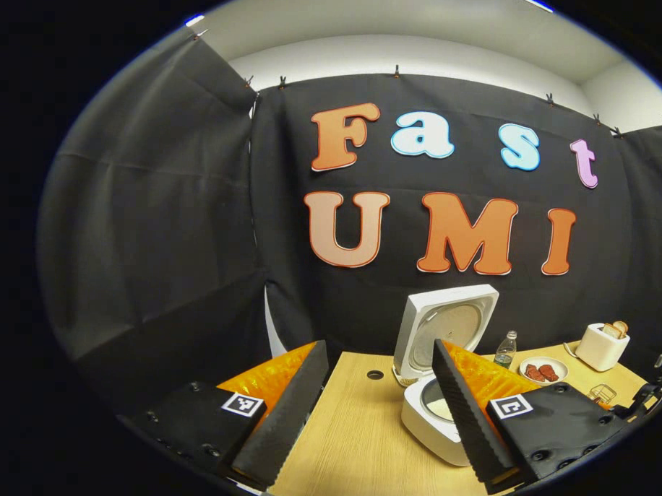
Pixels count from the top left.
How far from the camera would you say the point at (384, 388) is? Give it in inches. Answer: 22.6 inches.
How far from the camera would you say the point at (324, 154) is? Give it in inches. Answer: 31.9 inches.
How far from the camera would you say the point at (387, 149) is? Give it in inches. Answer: 28.9 inches.
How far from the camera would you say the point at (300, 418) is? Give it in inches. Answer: 3.3 inches.
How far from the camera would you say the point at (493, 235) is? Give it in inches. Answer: 25.2 inches.
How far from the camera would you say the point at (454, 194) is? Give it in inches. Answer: 26.6 inches.
